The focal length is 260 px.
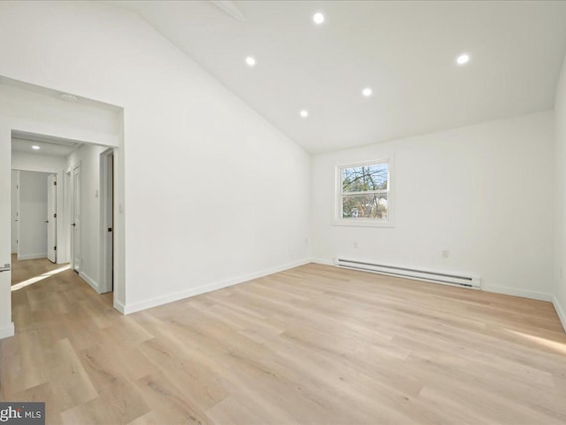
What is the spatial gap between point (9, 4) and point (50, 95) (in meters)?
0.74

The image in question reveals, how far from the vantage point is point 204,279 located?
12.8ft

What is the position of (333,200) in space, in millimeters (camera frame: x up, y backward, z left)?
(255, -5591, -1110)

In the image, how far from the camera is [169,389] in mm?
1799

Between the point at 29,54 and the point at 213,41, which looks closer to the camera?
the point at 29,54

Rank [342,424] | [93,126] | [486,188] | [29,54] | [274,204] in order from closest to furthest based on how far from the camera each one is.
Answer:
[342,424]
[29,54]
[93,126]
[486,188]
[274,204]

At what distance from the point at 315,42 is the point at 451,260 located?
3722mm

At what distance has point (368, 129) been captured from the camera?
454 centimetres

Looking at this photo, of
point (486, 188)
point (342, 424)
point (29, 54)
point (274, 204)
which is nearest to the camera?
point (342, 424)

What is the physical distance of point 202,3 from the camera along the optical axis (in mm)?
2982

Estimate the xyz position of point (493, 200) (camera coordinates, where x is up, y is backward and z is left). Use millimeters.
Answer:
(172, -3657, -3072)

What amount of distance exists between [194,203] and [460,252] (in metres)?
4.10

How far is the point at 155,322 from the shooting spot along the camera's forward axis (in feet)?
9.43

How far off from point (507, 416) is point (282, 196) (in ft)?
14.0

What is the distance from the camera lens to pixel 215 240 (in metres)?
4.05

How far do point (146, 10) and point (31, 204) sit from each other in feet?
21.8

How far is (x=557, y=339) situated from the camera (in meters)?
2.27

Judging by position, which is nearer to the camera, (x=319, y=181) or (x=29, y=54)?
(x=29, y=54)

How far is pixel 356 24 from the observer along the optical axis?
277cm

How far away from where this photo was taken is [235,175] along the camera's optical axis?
4.33 meters

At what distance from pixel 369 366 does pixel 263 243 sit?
3.10m

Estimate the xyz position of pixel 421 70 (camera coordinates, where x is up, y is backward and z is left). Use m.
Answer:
(1.73, -3.10, -1.69)

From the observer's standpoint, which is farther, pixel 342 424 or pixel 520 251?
pixel 520 251
